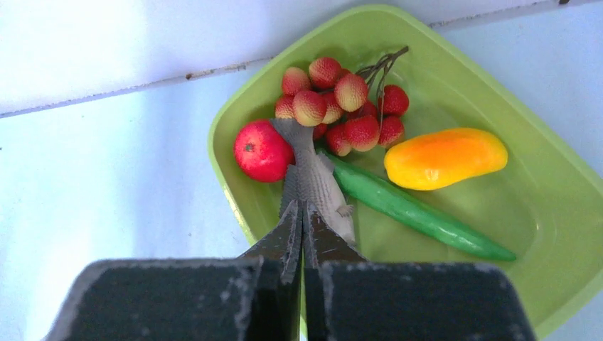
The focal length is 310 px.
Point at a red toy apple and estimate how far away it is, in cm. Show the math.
Position in the image: (264, 156)
Edges: (241, 129), (283, 178)
Apparent size = sqrt((283 - 241)^2 + (178 - 129)^2) = 65 px
Real size: about 7.4 cm
Distance = focal length * real size / apparent size = 310 * 7.4 / 65 = 35.3 cm
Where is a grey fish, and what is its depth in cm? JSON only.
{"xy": [311, 184], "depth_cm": 32.9}
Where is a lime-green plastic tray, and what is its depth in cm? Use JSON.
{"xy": [532, 204], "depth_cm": 30.1}
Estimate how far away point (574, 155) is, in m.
0.254
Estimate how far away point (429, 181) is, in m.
0.313
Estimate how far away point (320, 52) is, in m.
0.376
